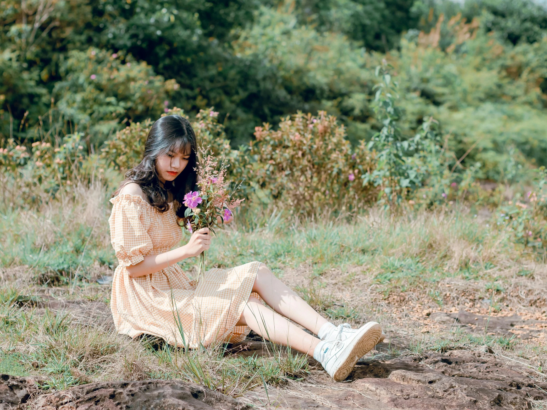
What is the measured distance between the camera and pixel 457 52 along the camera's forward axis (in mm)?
15107

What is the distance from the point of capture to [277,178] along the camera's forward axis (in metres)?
5.21

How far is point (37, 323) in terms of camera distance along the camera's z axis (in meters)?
2.89

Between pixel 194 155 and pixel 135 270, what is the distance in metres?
0.73

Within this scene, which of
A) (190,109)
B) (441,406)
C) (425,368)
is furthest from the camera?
(190,109)

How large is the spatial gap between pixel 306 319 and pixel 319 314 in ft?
0.73

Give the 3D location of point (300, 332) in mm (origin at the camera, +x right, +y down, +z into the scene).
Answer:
(140, 647, 2652)

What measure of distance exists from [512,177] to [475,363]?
251 inches

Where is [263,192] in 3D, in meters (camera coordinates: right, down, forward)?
(-0.10, -0.13, 5.33)

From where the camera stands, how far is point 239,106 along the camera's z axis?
884 centimetres

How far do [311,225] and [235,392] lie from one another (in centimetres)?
278

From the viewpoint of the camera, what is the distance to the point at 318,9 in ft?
47.9

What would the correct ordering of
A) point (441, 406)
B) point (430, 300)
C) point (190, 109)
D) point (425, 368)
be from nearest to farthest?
point (441, 406) < point (425, 368) < point (430, 300) < point (190, 109)

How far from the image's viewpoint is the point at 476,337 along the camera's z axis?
3.24 m

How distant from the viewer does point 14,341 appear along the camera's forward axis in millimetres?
2772

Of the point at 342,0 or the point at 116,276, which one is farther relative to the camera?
the point at 342,0

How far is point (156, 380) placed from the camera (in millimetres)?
2259

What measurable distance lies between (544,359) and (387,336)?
90 centimetres

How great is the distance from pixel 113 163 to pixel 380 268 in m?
2.94

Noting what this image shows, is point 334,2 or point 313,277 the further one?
point 334,2

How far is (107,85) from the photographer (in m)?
7.11

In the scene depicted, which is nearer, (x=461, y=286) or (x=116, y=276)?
(x=116, y=276)

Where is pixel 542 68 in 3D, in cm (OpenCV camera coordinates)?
(743, -377, 1436)
